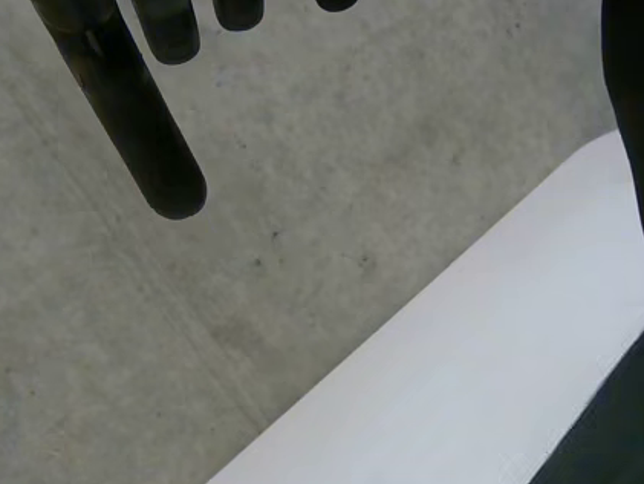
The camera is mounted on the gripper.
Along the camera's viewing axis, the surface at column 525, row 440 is 36 centimetres out.
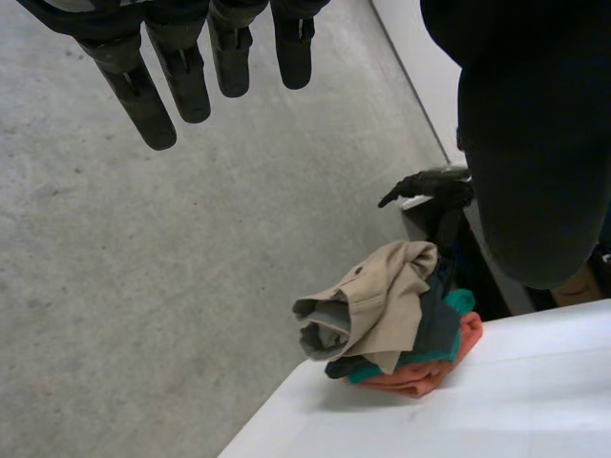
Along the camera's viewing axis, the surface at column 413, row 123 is 232 centimetres out.
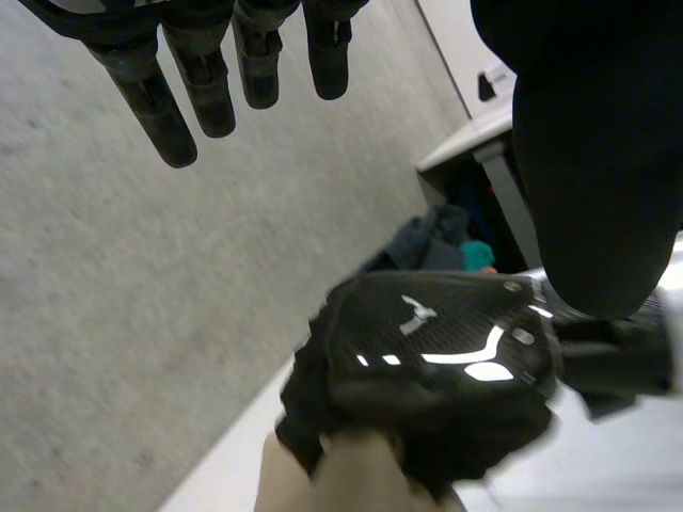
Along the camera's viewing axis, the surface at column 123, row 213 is 72 centimetres out.
